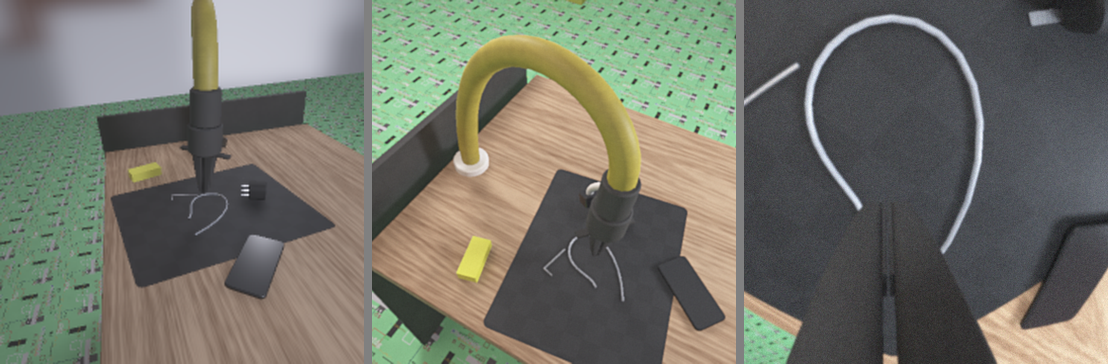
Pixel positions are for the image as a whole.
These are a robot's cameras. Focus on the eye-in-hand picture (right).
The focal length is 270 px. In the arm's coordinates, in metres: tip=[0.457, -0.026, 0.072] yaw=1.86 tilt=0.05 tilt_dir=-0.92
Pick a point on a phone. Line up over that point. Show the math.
Phone: pixel (1076, 270)
Spot straight below the gripper: (890, 156)
Offset right in the picture ≈ 0.161 m
Offset up in the picture ≈ -0.099 m
Picture right, in the arm's axes = (cos(yaw), sin(yaw)) = (cos(1.86), sin(1.86)) = (-0.285, 0.958)
Picture up, in the arm's axes = (-sin(yaw), cos(yaw)) = (-0.958, -0.285)
Move = offset right × picture right + offset up × picture up = 0.161 × (-0.285, 0.958) + (-0.099) × (-0.958, -0.285) = (0.049, 0.182) m
Goal = tip + move = (0.457, -0.026) + (0.049, 0.182) = (0.506, 0.156) m
Distance to move = √(0.049² + 0.182²) = 0.188 m
Lined up to begin with (within 0.02 m)? 0.188 ≥ 0.02, so no
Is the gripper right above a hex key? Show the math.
Hex key: pixel (747, 101)
Spot straight below the gripper: (890, 156)
Offset right in the picture ≈ -0.079 m
Offset up in the picture ≈ 0.035 m
Picture right, in the arm's axes = (cos(yaw), sin(yaw)) = (cos(1.86), sin(1.86)) = (-0.285, 0.958)
Picture up, in the arm's axes = (-sin(yaw), cos(yaw)) = (-0.958, -0.285)
Move = offset right × picture right + offset up × picture up = -0.079 × (-0.285, 0.958) + 0.035 × (-0.958, -0.285) = (-0.011, -0.086) m
Goal = tip + move = (0.457, -0.026) + (-0.011, -0.086) = (0.446, -0.112) m
Distance to move = √((-0.011)² + (-0.086)²) = 0.087 m
Lined up (within 0.02 m)? 0.087 ≥ 0.02, so no
